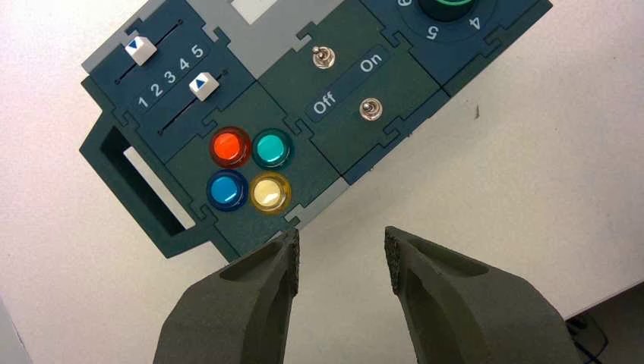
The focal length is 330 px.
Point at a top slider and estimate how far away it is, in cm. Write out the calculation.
Pixel: (140, 50)
Edge pixels: (131, 57), (148, 40)
Apparent size = √((148 - 131)² + (57 - 40)²) = 24 px
Actual size ≈ 1.8 cm
Depth = focal length × actual size / apparent size = 330 × 1.8 / 24 = 24.8 cm
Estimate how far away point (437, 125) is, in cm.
32.8
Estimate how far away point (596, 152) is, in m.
0.316
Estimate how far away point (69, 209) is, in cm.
35.8
